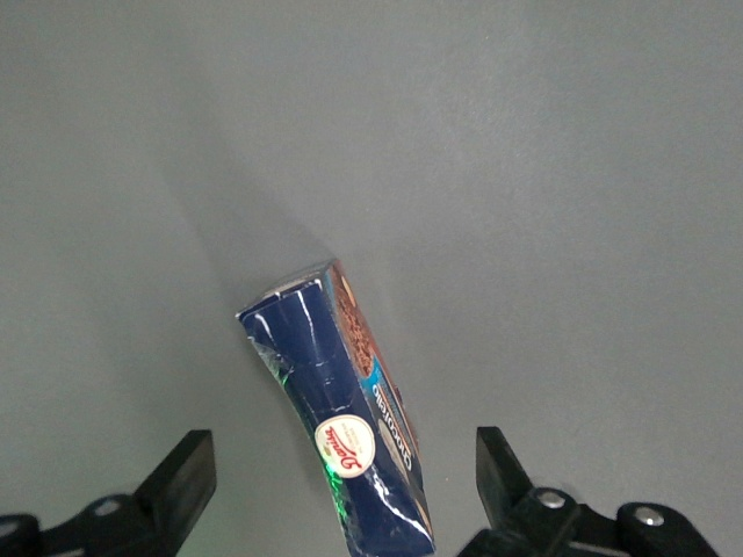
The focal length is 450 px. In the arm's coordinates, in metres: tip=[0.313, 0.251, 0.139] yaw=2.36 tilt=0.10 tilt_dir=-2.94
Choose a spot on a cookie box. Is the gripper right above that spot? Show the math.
Cookie box: at (344, 413)
Going straight down, the gripper lands at: (342, 394)
Offset right in the picture ≈ 0.001 m
Offset up in the picture ≈ -0.009 m
Picture right, in the arm's axes = (cos(yaw), sin(yaw)) = (cos(2.36), sin(2.36)) = (-0.710, 0.704)
Picture up, in the arm's axes = (-sin(yaw), cos(yaw)) = (-0.704, -0.710)
Move = offset right × picture right + offset up × picture up = 0.001 × (-0.710, 0.704) + (-0.009) × (-0.704, -0.710) = (0.006, 0.007) m
Target = tip + move = (0.313, 0.251) + (0.006, 0.007) = (0.319, 0.258) m
Length of the move = √(0.006² + 0.007²) = 0.009 m
Lined up (within 0.02 m)? 0.009 < 0.02, so yes
